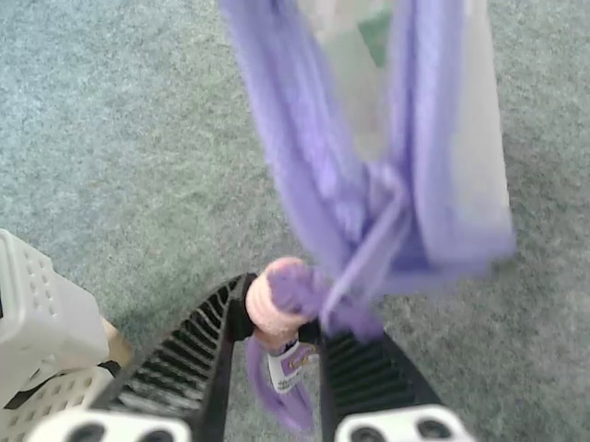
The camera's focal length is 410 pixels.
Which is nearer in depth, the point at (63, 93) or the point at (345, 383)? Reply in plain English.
Checking the point at (63, 93) against the point at (345, 383), the one with less depth is the point at (345, 383).

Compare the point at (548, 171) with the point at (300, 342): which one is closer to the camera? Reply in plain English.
In the depth comparison of the point at (548, 171) and the point at (300, 342), the closer one is the point at (300, 342).

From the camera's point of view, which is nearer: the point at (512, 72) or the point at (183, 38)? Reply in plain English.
Of the point at (512, 72) and the point at (183, 38), the lower depth value goes to the point at (512, 72).

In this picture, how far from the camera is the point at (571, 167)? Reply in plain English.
The camera sees the point at (571, 167) at a depth of 28.1 centimeters.

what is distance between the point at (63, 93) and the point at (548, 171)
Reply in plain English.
The distance of the point at (63, 93) from the point at (548, 171) is about 39.4 centimeters.

